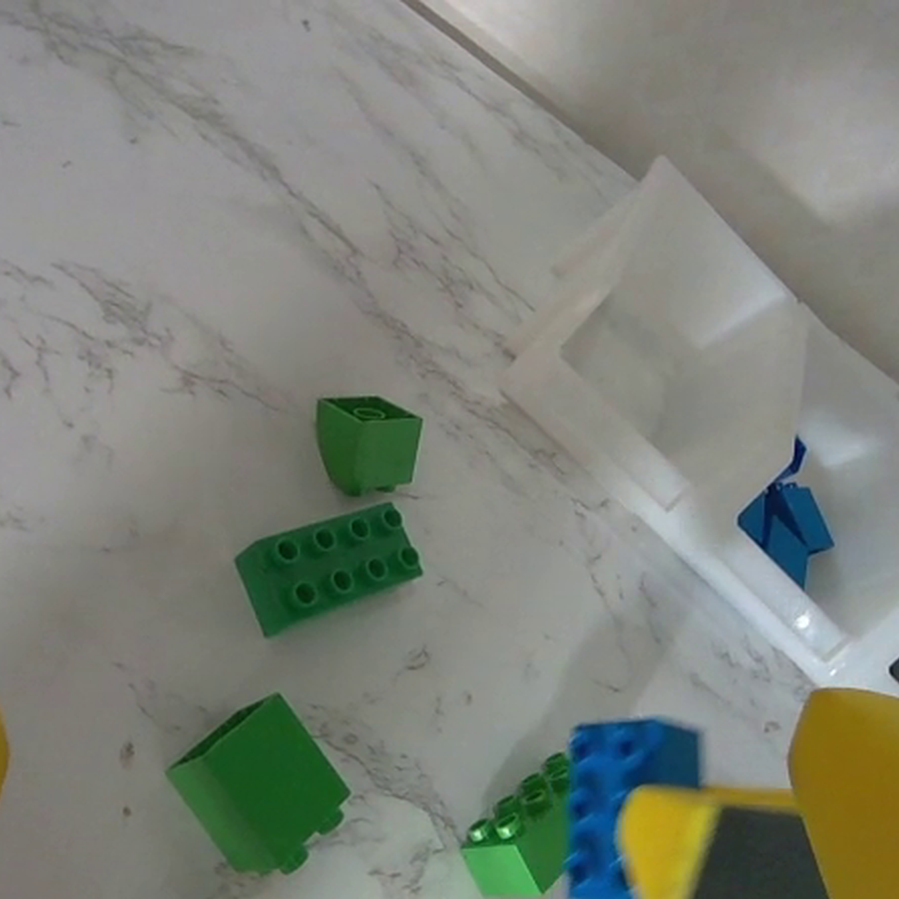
Operator: How much reach is still needed along the approach axis to get level with the blue brick at pixel 618,755?
A) 80 millimetres B) 126 millimetres
Robot: A) 80 millimetres
Operator: The small green cube at pixel 367,437 on the left side of the tool?
A) No B) Yes
Robot: B) Yes
Operator: Can you tell me how I should move the hand, sideways, vertically and forward or back, to get to the longer green lego at pixel 515,849?
A) right 40 millimetres / up 165 millimetres / forward 100 millimetres B) left 40 millimetres / up 165 millimetres / forward 100 millimetres C) right 40 millimetres / down 165 millimetres / forward 100 millimetres D) left 40 millimetres / down 165 millimetres / forward 100 millimetres
Robot: C) right 40 millimetres / down 165 millimetres / forward 100 millimetres
Operator: How far is the small green block at pixel 260,785 displaced sideways from the gripper fingers?
A) left 39 millimetres B) right 39 millimetres
Robot: A) left 39 millimetres
